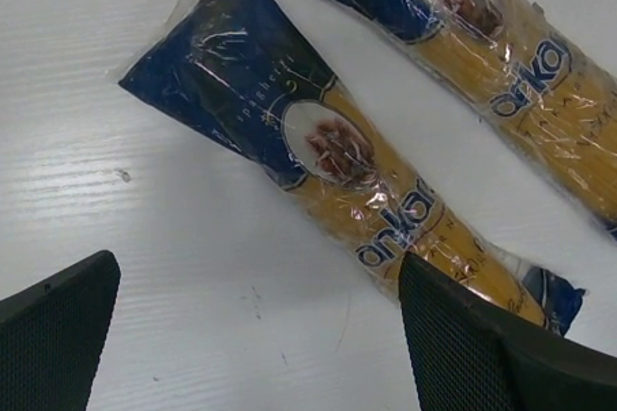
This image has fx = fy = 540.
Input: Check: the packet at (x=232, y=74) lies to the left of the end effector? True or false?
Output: true
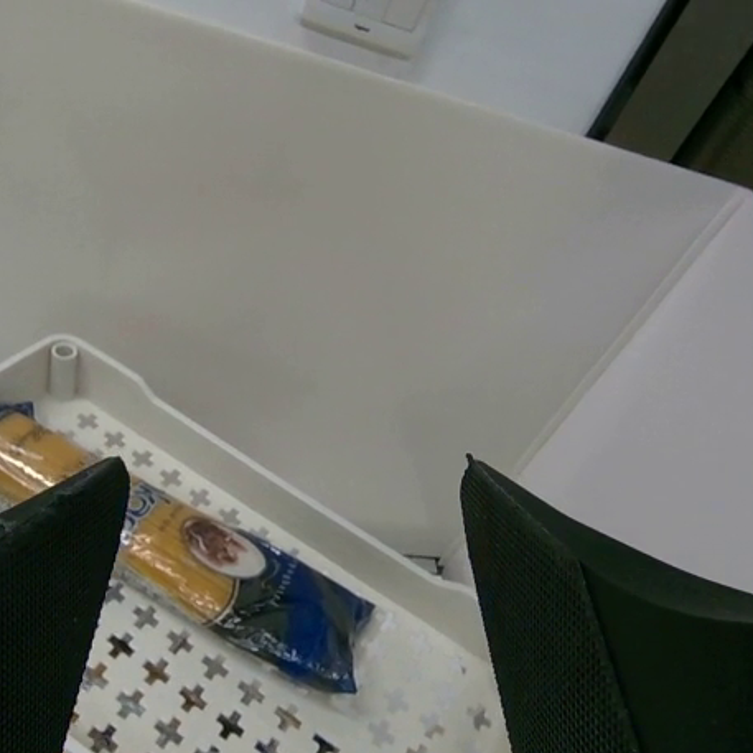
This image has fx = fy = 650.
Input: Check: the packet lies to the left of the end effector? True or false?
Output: true
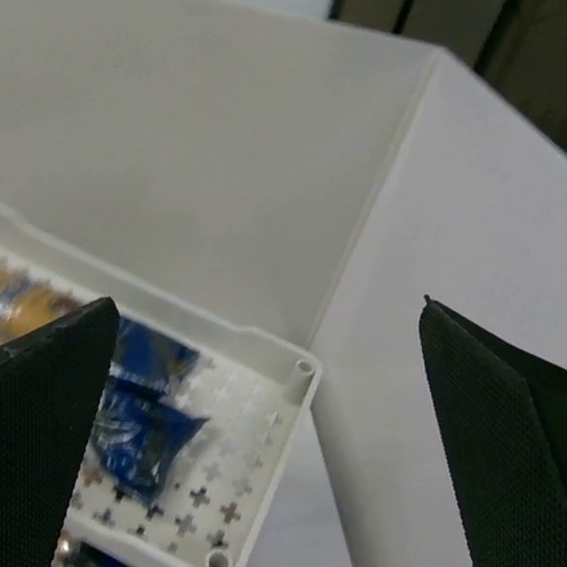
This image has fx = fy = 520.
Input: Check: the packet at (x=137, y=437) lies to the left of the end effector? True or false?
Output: true
